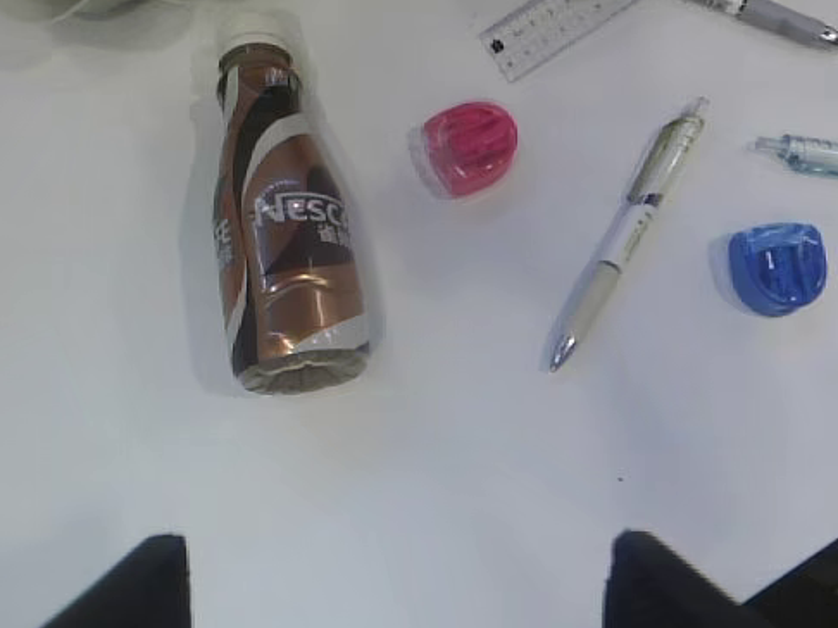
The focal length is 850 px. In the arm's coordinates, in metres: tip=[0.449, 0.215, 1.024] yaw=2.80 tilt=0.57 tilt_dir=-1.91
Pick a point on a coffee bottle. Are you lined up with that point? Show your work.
Coffee bottle: at (292, 299)
Spot straight below the gripper: (392, 563)
Offset right in the picture ~ -0.040 m
Offset up in the picture ~ 0.100 m
Picture right, in the arm's axes = (cos(yaw), sin(yaw)) = (cos(2.80), sin(2.80)) = (-0.942, 0.335)
Picture up, in the arm's axes = (-sin(yaw), cos(yaw)) = (-0.335, -0.942)
Move = offset right * picture right + offset up * picture up = -0.040 * (-0.942, 0.335) + 0.100 * (-0.335, -0.942) = (0.004, -0.108) m
New position = tip + move = (0.449, 0.215) + (0.004, -0.108) = (0.453, 0.107) m
Distance to move = sqrt(0.004**2 + (-0.108)**2) = 0.108 m
Lined up (within 0.02 m)? 0.108 >= 0.02, so no
